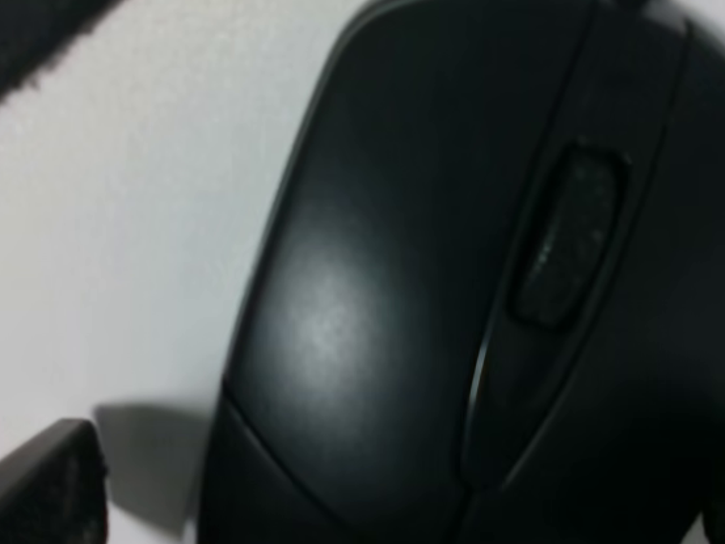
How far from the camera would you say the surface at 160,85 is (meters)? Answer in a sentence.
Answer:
The range from the camera to the surface at 160,85 is 0.11 meters.
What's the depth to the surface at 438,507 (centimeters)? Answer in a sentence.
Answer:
The surface at 438,507 is at a depth of 9 centimeters.
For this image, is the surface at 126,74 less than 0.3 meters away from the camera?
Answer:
Yep.
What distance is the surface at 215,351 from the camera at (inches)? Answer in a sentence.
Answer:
In camera coordinates, the surface at 215,351 has a depth of 5 inches.
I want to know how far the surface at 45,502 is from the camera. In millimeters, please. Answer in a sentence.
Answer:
From where the picture was taken, the surface at 45,502 is about 94 millimeters away.
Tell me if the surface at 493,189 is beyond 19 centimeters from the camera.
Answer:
Nope.
